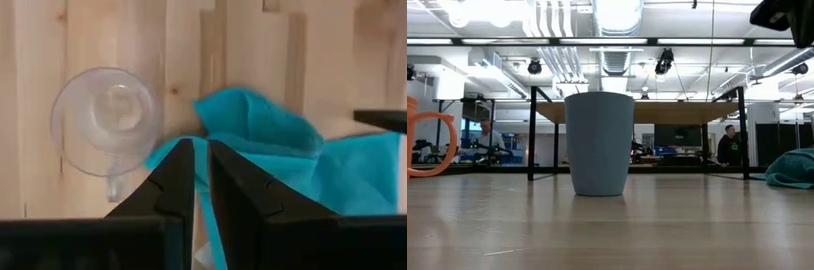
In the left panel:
<question>How far sideways must you move the gripper to be aligned with the teal cloth at <292, 153>, in mm?</question>
<answer>84 mm to the right</answer>
<question>Teleop check: in the wrist view, should I jog up or down to line up with the teal cloth at <292, 153>, and how far, in mm?</question>
<answer>73 mm down</answer>
<question>How far must you still advance to be level with the teal cloth at <292, 153>, in mm?</question>
<answer>125 mm</answer>
